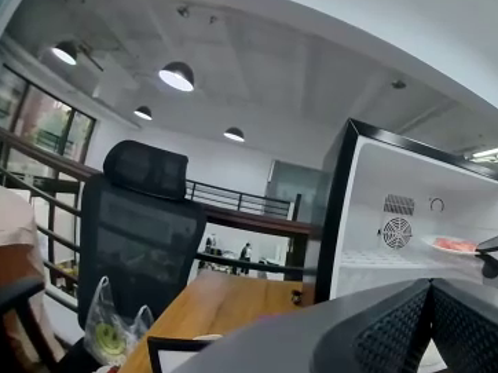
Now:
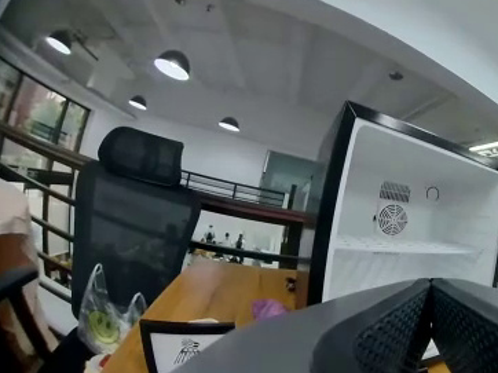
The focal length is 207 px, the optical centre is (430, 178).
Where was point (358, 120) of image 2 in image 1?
[361, 138]
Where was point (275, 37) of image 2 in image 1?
[278, 49]
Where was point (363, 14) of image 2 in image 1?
[364, 25]
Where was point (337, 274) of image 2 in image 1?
[342, 288]
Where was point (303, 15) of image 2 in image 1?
[305, 27]
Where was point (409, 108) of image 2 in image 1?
[412, 115]
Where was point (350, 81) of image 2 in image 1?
[353, 91]
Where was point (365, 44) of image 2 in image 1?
[367, 55]
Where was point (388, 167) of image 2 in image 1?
[392, 181]
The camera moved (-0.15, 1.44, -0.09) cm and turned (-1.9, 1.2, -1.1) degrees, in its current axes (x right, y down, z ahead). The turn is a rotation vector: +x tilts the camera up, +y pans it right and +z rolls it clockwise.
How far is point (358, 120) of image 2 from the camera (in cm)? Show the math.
Match in image 1: (361, 138)
Lens distortion: small
Without the rotation = (361, 138) rotated by (1.9, -1.2, 1.1) degrees = (356, 129)
Parallax in y = 129 - 120 = 9 px, too small to triangulate
Depth ≈ 29.5 cm
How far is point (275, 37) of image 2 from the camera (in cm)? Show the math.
Match in image 1: (278, 49)
Lens distortion: too large to triangulate
Depth ≈ 202.5 cm
